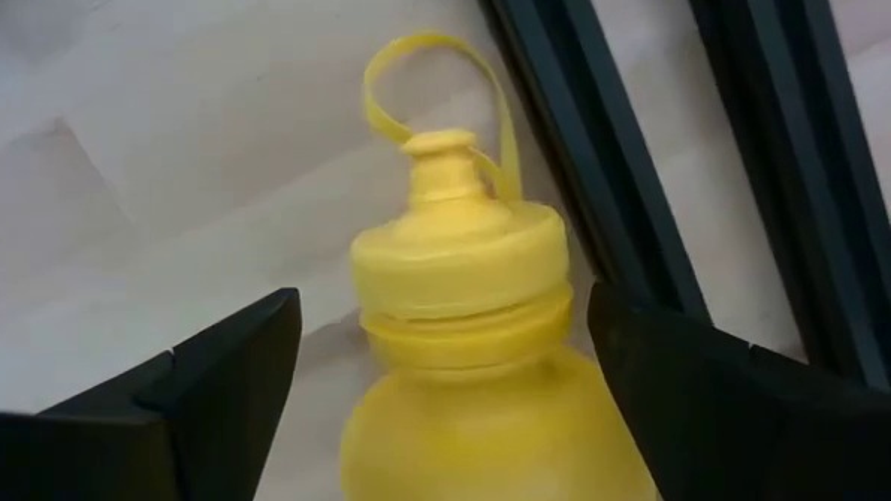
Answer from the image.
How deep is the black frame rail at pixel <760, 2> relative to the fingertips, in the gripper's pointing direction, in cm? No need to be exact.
4 cm
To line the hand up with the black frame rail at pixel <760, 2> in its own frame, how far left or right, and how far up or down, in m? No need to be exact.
right 0.08 m, up 0.07 m
